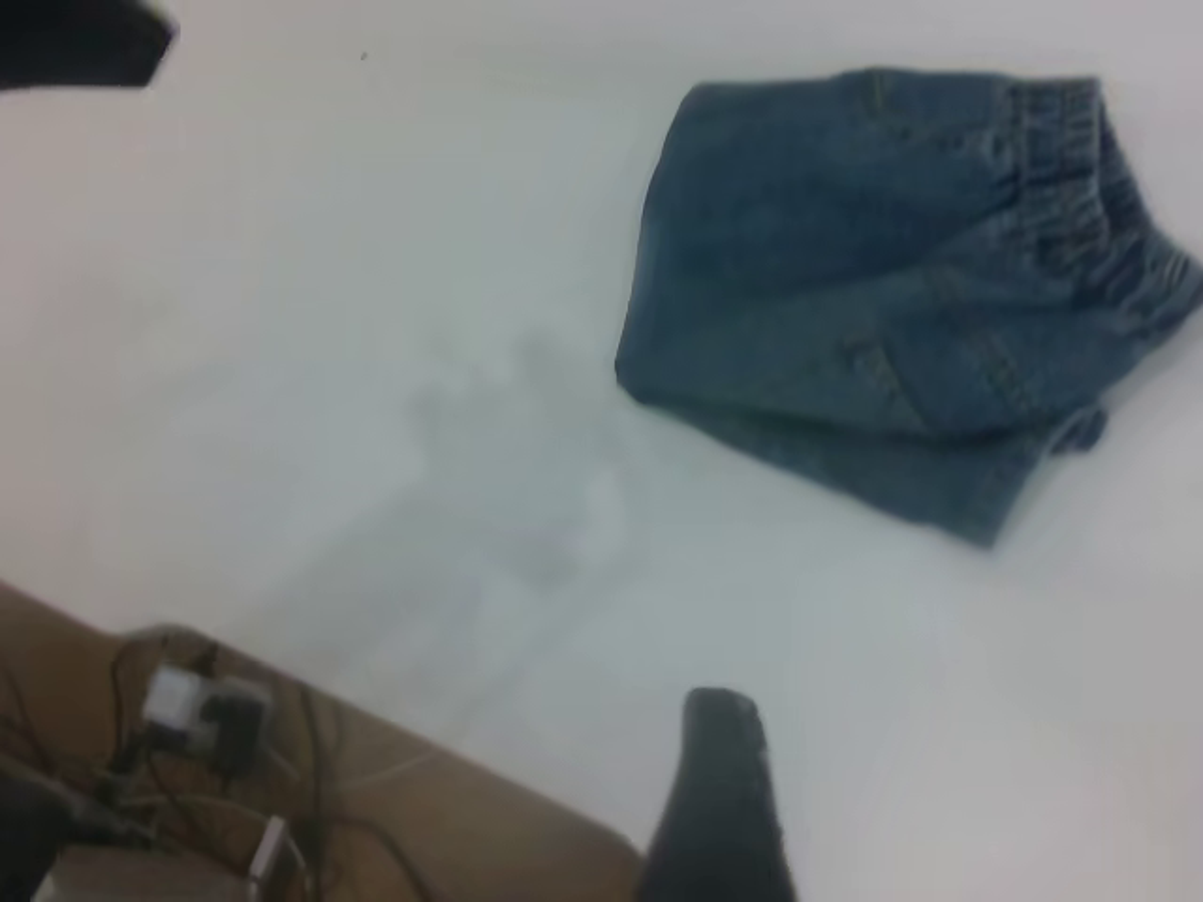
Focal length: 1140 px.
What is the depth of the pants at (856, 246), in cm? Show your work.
True size ~ 30.4 cm
Edges: (653, 173), (1149, 353)
Size in the image = sqrt((1149 - 653)**2 + (353 - 173)**2) = 528 px
Depth = focal length * true size / size in the image = 1140 * 30.4 / 528 = 65.6 cm
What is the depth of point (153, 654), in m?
0.71
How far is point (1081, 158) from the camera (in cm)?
61.5
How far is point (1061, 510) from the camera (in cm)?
58.3
